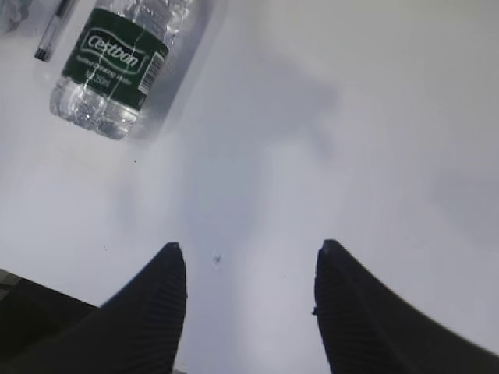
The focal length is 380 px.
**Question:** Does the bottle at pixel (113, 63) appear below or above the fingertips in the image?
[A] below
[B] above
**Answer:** [B]

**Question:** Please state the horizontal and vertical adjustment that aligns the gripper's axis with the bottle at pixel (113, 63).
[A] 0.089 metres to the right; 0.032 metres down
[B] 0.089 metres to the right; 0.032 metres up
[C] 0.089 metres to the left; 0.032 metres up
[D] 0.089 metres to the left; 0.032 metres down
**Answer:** [C]

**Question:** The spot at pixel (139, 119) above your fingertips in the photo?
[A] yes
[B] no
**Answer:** [A]

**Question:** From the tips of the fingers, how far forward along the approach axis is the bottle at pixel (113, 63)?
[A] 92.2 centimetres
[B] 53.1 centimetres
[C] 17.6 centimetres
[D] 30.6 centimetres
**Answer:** [C]

